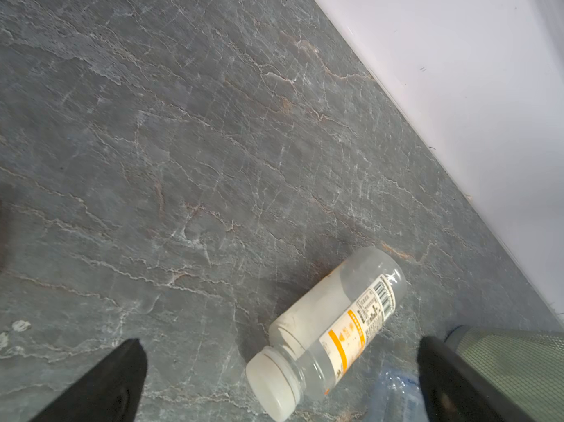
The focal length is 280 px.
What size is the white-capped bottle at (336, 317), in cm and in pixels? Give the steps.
Actual span ≈ 15.0 cm
Edge pixels: (259, 401), (392, 258)
Span in pixels = √((392 − 259)² + (401 − 258)²) = 195 px
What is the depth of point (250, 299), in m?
0.224
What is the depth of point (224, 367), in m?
0.202
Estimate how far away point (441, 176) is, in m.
0.438
